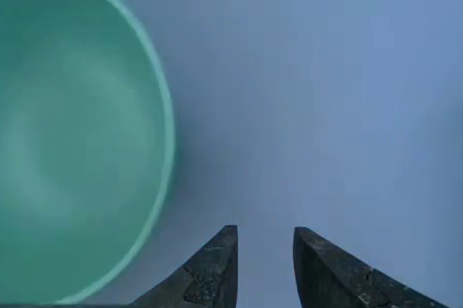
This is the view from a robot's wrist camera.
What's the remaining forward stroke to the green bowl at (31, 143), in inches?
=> Approximately 4.2 in
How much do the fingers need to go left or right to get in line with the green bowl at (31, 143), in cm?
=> Left 13.9 cm
